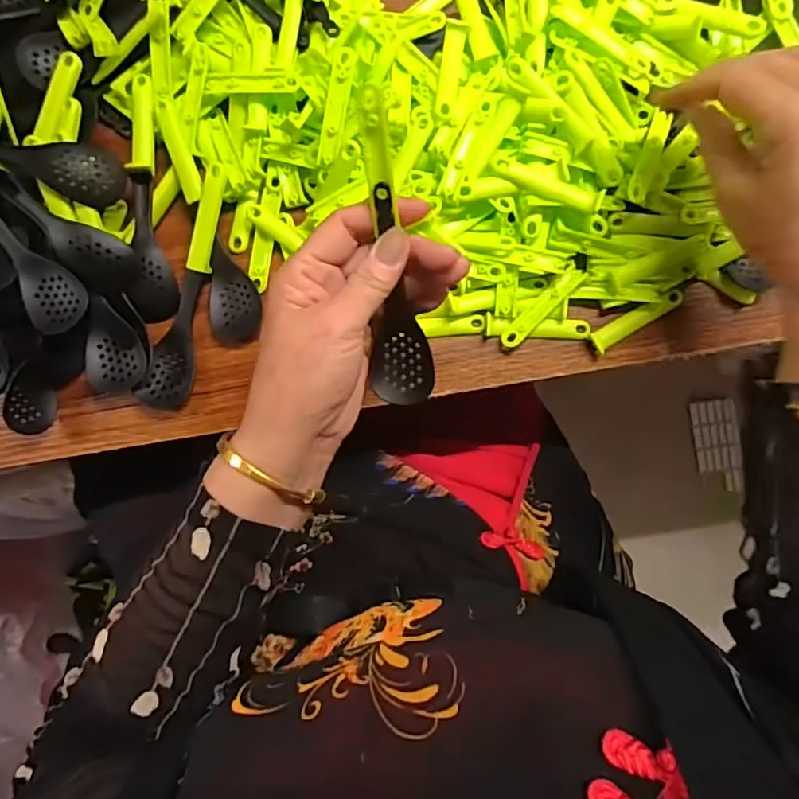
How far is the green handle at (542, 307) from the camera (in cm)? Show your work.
Opposite edges: (581, 269), (503, 349)
Physical size across the view ≈ 8.0 cm
Size in pixels = √((581 − 503)² + (349 − 269)²) = 112 px
Focal length ≈ 560 px
Distance = focal length × physical size ÷ size in pixels = 560 × 8.0 ÷ 112 = 40.0 cm
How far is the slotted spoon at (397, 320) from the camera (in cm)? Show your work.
Opposite edges: (380, 94), (388, 404)
Physical size across the view ≈ 16.9 cm
Size in pixels = √((388 − 380)² + (404 − 94)²) = 310 px
Distance = focal length × physical size ÷ size in pixels = 560 × 16.9 ÷ 310 = 30.5 cm
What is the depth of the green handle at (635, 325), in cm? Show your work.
Opposite edges: (591, 348), (682, 290)
Physical size across the view ≈ 7.7 cm
Size in pixels = √((682 − 591)² + (348 − 290)²) = 108 px
Distance = focal length × physical size ÷ size in pixels = 560 × 7.7 ÷ 108 = 39.9 cm
